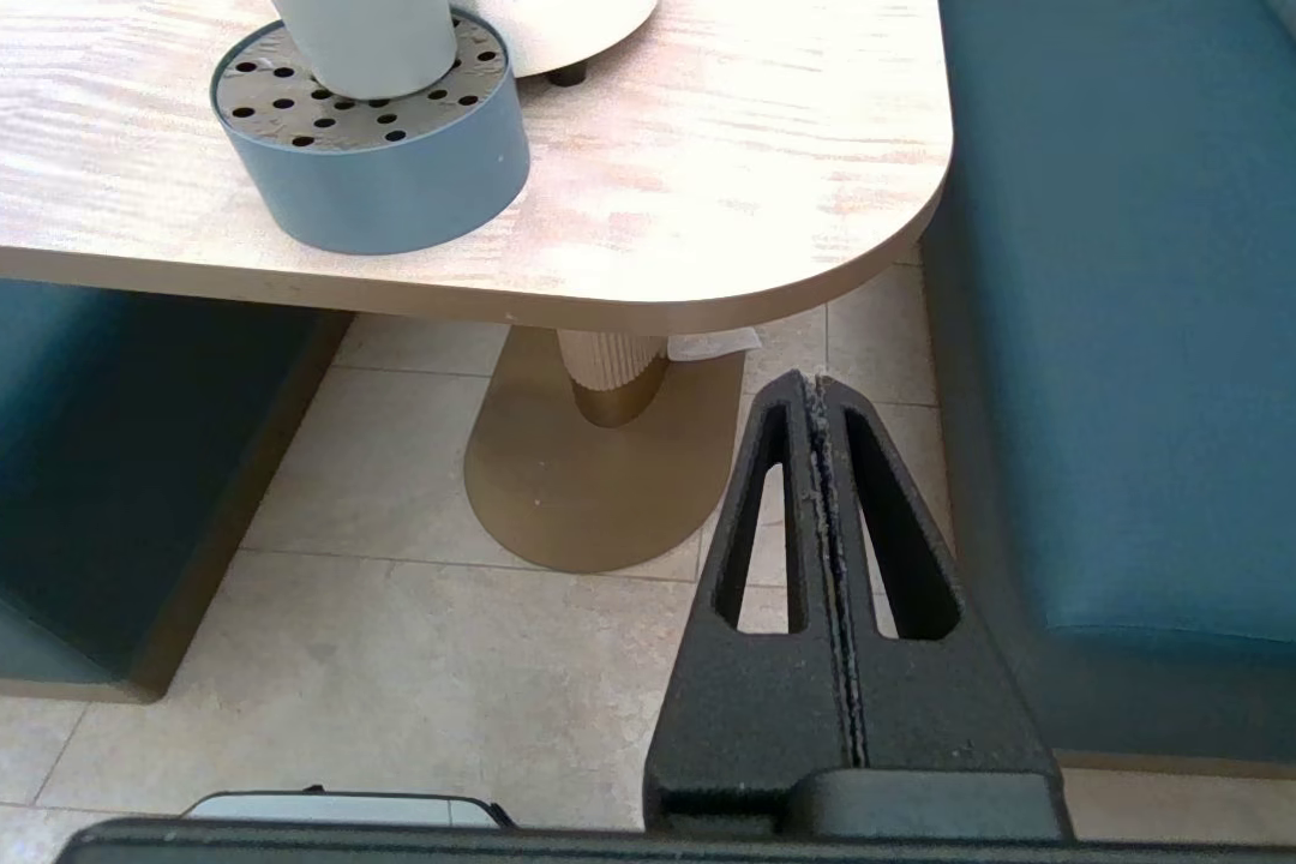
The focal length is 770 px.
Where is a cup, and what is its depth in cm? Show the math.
Position in the image: (369, 42)
Endpoints: (300, 50), (457, 50)
Apparent span = 457 - 300 = 157 px
True span ~ 5.9 cm
Depth = focal length * true span / apparent span = 770 * 5.9 / 157 = 28.9 cm
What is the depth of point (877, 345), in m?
1.299
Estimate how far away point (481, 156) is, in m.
0.321
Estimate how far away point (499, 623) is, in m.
0.977
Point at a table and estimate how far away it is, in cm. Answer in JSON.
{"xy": [711, 157], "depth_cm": 37.1}
